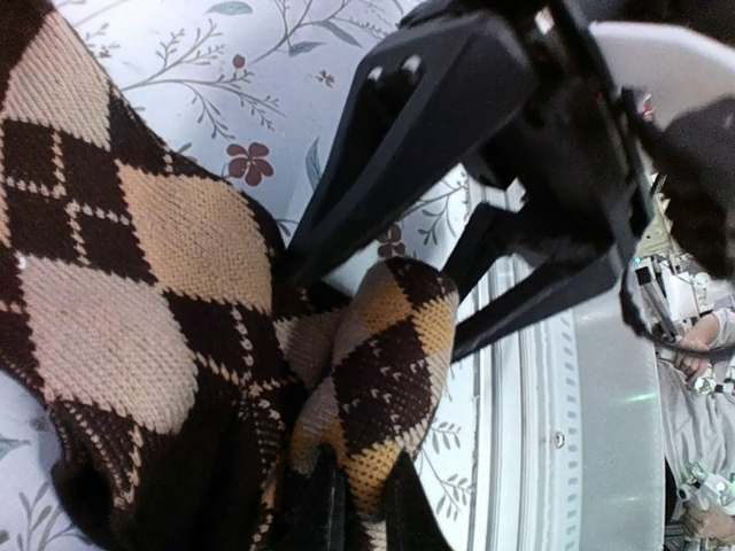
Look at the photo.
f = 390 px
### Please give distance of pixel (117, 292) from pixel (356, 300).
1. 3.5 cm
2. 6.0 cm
2. 6.0 cm

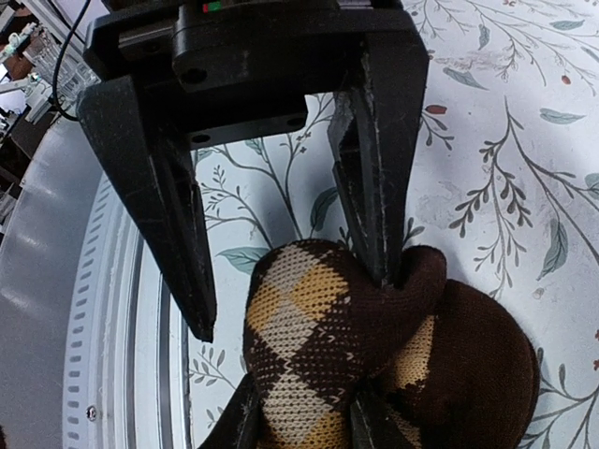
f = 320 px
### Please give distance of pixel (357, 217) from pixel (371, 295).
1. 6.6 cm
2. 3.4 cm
2. 3.4 cm

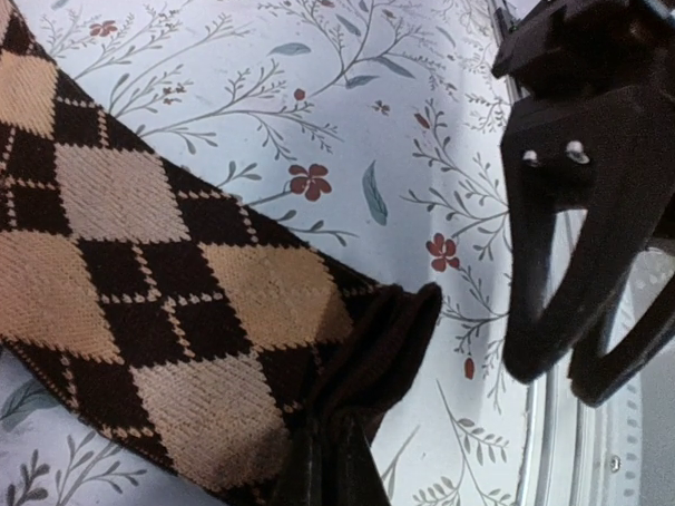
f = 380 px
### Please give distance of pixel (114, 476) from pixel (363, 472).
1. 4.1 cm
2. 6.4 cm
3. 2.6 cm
2. 6.4 cm

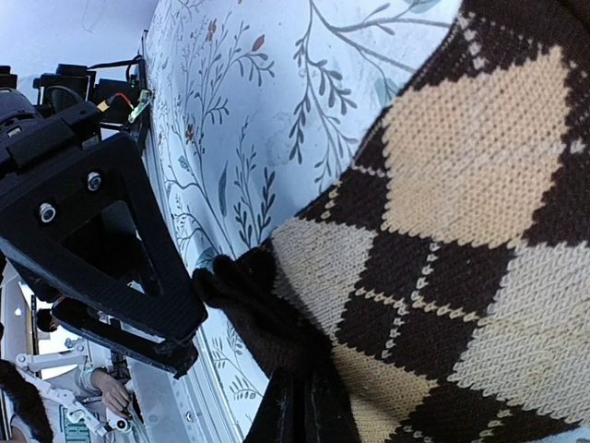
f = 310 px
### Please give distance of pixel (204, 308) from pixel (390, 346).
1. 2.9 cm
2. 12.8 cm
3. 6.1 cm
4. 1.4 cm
3. 6.1 cm

